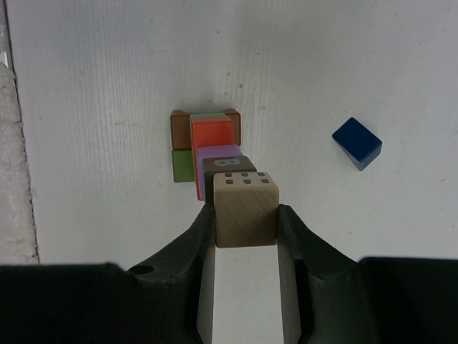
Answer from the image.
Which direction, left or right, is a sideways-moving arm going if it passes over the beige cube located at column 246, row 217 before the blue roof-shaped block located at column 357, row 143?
right
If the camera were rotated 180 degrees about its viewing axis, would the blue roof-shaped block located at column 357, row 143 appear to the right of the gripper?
no
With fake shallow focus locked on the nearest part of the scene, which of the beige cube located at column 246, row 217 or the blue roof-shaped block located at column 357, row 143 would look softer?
the blue roof-shaped block
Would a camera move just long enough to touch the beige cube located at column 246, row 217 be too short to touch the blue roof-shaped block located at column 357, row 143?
yes
